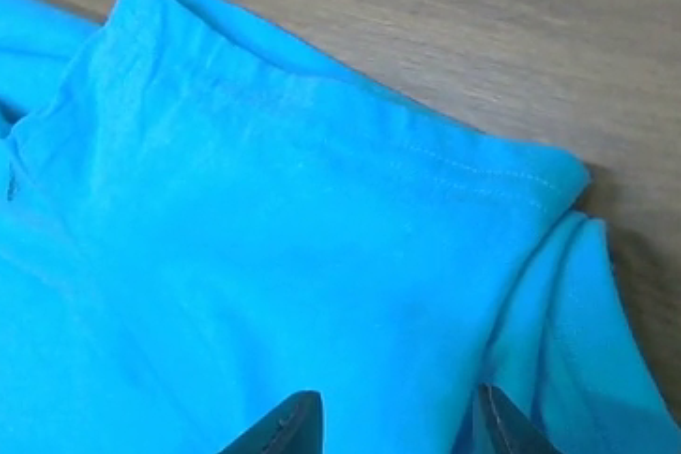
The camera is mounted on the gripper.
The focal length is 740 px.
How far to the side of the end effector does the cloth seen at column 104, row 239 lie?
Left: 0.098 m.
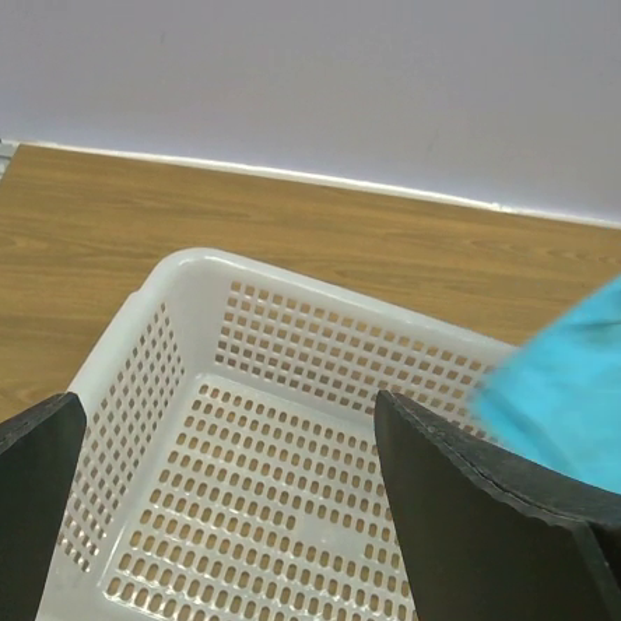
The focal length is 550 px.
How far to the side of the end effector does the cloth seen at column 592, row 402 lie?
Right: 0.178 m.
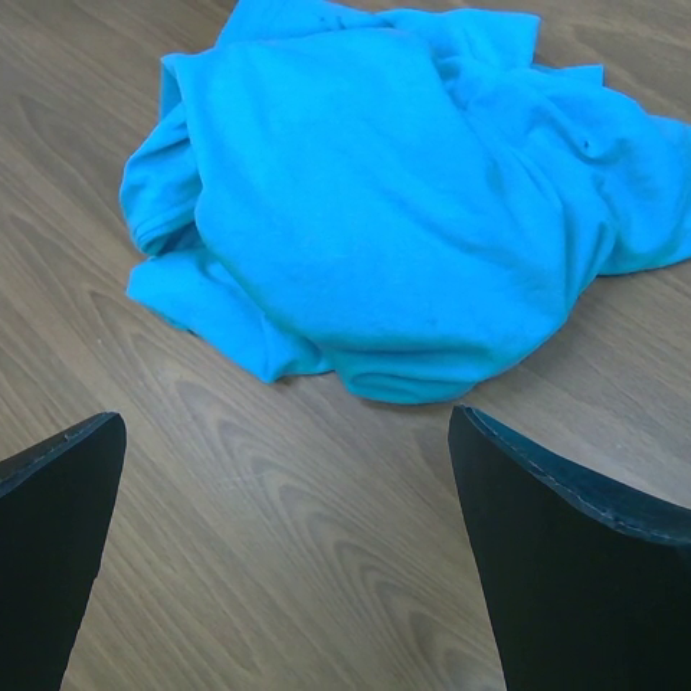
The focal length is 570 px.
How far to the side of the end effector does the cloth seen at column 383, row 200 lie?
Right: 0.038 m.
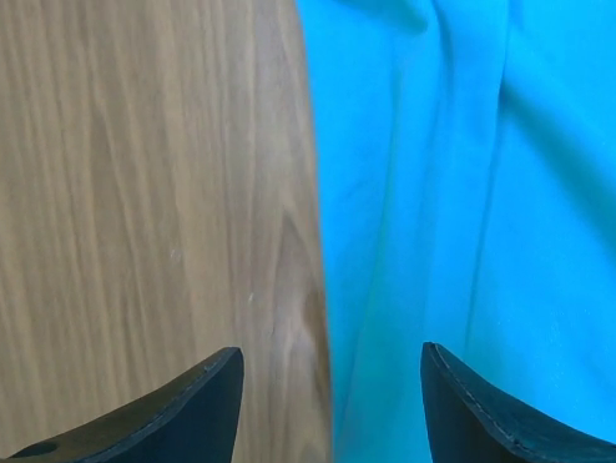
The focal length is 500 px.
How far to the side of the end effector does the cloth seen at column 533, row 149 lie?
Right: 0.066 m.
